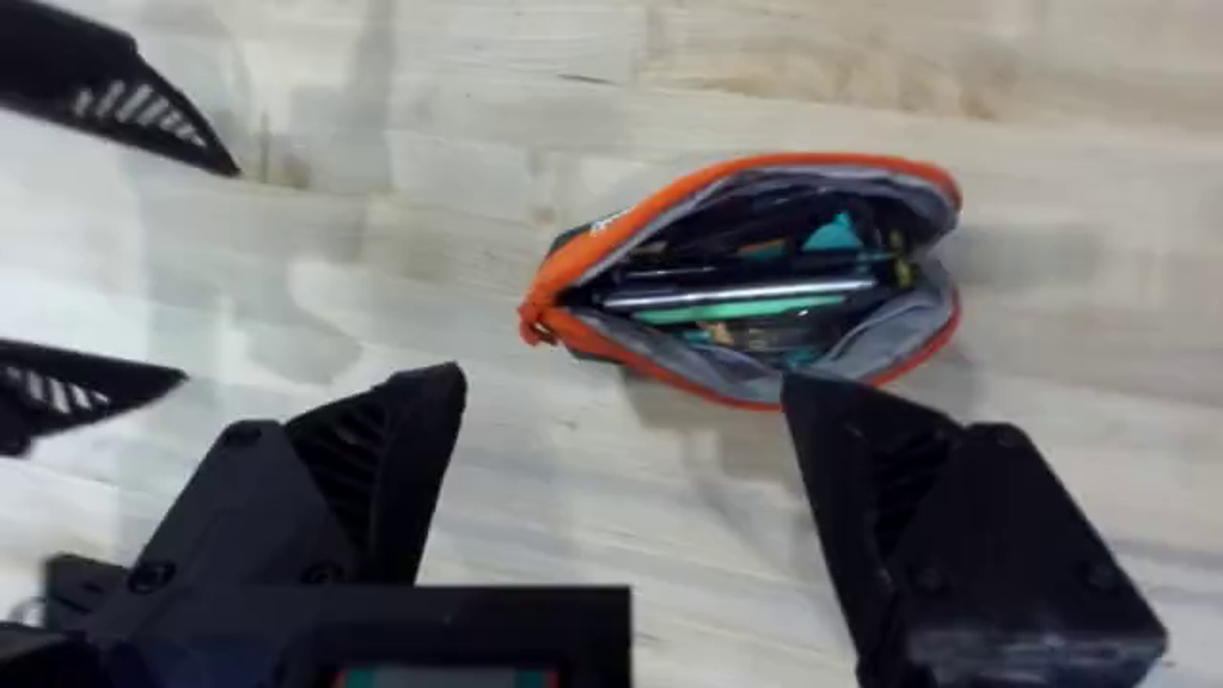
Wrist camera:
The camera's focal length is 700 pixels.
At its longest, the bag measures roughly 216mm.
The width of the bag is 111mm.
Judging by eye, the bag is 339mm from the camera.
